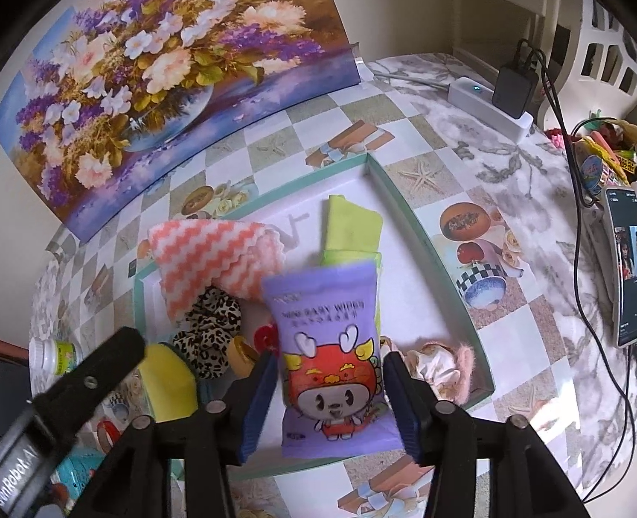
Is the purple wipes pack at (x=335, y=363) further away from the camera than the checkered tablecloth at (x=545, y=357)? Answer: Nope.
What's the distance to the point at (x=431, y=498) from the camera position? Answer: 3.7 centimetres.
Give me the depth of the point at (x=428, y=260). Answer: 19.7 centimetres.
